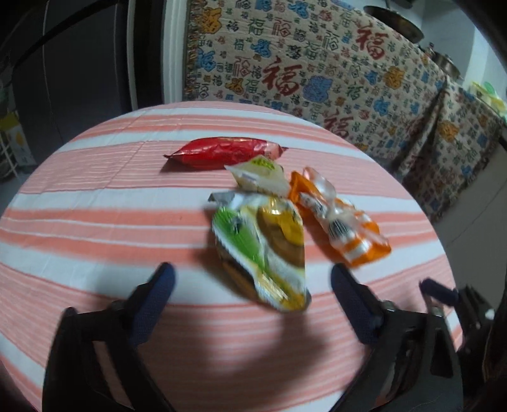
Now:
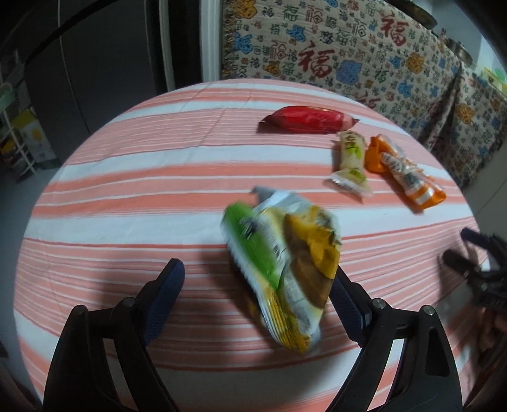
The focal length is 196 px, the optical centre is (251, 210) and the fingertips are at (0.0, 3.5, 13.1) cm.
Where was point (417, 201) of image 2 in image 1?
[345, 256]
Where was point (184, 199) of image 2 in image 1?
[79, 245]
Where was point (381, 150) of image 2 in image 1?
[299, 190]
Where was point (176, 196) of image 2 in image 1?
[75, 241]
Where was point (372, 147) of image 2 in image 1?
[291, 184]
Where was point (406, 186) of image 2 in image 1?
[331, 236]
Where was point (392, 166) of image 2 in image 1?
[313, 210]
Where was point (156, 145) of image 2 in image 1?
[77, 184]
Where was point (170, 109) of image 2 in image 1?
[101, 141]
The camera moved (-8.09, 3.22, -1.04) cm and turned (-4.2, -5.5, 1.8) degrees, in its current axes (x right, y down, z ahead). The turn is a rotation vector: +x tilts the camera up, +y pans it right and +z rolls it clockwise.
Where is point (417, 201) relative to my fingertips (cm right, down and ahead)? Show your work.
Same point in image 1: (345, 256)
Lens distortion: too large to triangulate
Estimated depth ~ 15.0 cm
Right of the camera ~ 17.3 cm
Down from the camera ~ -0.9 cm
From the fingertips = (right, down, depth) - fingertips = (17.3, -0.9, 15.0) - (0.0, 3.5, 13.1) = (17.3, -4.4, 1.9) cm
Between the fingers? no
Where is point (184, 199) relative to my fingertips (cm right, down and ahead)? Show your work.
Same point in image 1: (79, 245)
Lens distortion: too large to triangulate
Estimated depth ~ 13.7 cm
Right of the camera ~ -4.9 cm
Down from the camera ~ -0.8 cm
From the fingertips = (right, down, depth) - fingertips = (-4.9, -0.8, 13.7) - (0.0, 3.5, 13.1) = (-4.9, -4.3, 0.6) cm
Between the fingers? no
